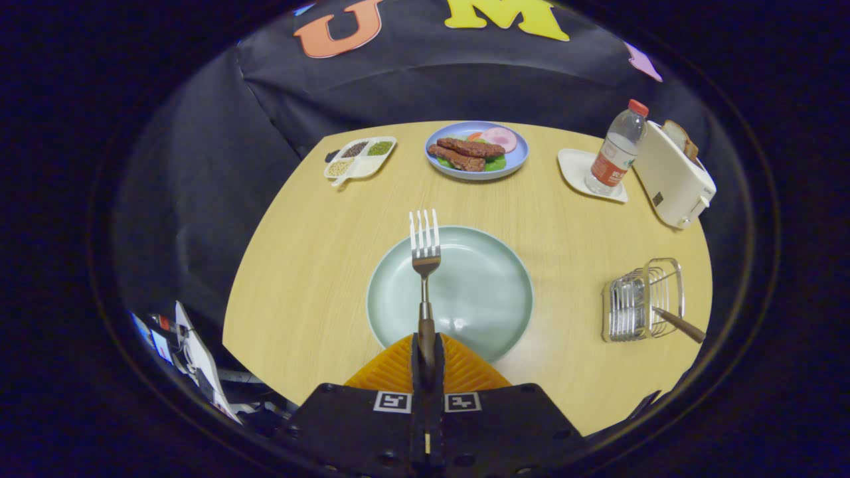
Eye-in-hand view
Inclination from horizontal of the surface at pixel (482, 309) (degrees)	3
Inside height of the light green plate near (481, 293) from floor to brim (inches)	0.7
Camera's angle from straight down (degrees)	29
